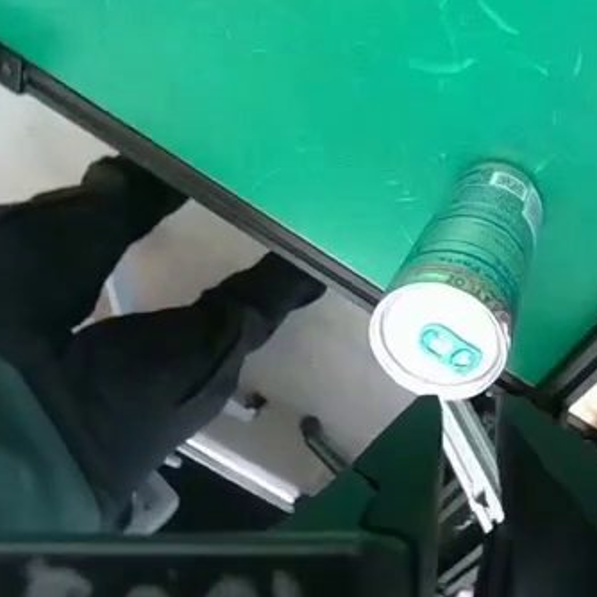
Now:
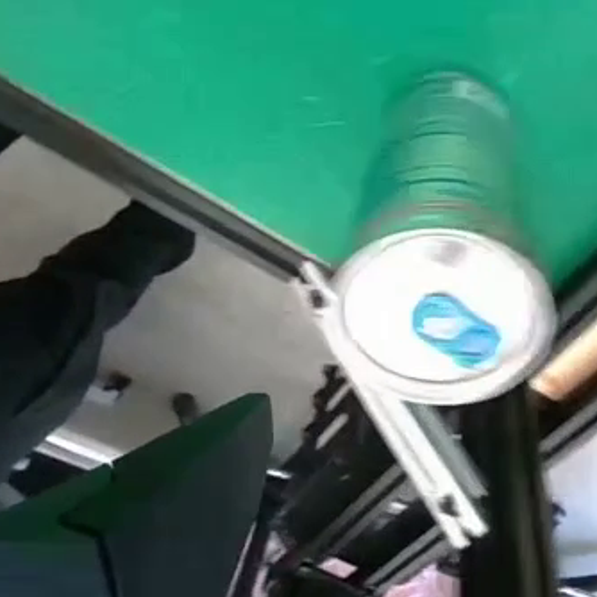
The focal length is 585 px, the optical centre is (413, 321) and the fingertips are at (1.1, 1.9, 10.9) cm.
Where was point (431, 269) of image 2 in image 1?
[431, 308]
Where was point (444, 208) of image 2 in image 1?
[441, 270]
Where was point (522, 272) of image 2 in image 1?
[489, 314]
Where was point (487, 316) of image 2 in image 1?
[471, 342]
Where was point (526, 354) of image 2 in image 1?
[498, 370]
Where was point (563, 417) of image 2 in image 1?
out of view
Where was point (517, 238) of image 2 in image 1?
[488, 295]
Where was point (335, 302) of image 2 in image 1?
[375, 322]
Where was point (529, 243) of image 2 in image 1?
[505, 299]
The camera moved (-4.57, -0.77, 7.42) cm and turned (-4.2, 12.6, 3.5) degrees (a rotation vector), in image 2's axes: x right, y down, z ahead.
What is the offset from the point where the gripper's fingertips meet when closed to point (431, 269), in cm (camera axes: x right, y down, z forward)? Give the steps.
In image 1: (431, 308)
Lens distortion: small
With the camera's turn undone = (431, 308) rotated by (4.2, -12.6, -3.5) degrees = (299, 267)
Parallax in x = 299 − 431 = -132 px
Pixels from centre = 299 − 413 = -114 px
Depth = (focal length × move right − pixels from centre × move ahead) ÷ parallax = (585 × (-4.57) − (-114) × 7.42) ÷ (-132) = (-2673.45 − (-845.88)) ÷ (-132) = -1827.57 ÷ (-132) = 13.8 cm
Right of the camera = (x − centre x) × depth ÷ focal length = (431 − 413) × 13.8 ÷ 585 = 0.4 cm
Down from the camera = (y − centre y) × depth ÷ focal length = (269 − 321) × 13.8 ÷ 585 = -1.2 cm
From the fingertips = (right, down, depth) − fingertips = (0.4, -1.2, 13.8) − (1.1, 1.9, 10.9) = (-0.7, -3.1, 2.9) cm
Is that point where the fingertips would close? no
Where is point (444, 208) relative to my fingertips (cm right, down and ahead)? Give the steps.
In image 1: (441, 270)
Lens distortion: small
With the camera's turn undone = (441, 270) rotated by (4.2, -12.6, -3.5) degrees = (306, 228)
Parallax in x = 306 − 444 = -138 px
Pixels from centre = 306 − 413 = -107 px
Depth = (focal length × move right − pixels from centre × move ahead) ÷ parallax = (585 × (-4.57) − (-107) × 7.42) ÷ (-138) = (-2673.45 − (-793.94)) ÷ (-138) = -1879.51 ÷ (-138) = 13.6 cm
Right of the camera = (x − centre x) × depth ÷ focal length = (444 − 413) × 13.6 ÷ 585 = 0.7 cm
Down from the camera = (y − centre y) × depth ÷ focal length = (208 − 321) × 13.6 ÷ 585 = -2.6 cm
From the fingertips = (right, down, depth) − fingertips = (0.7, -2.6, 13.6) − (1.1, 1.9, 10.9) = (-0.4, -4.5, 2.7) cm
Is that point where the fingertips would close? no
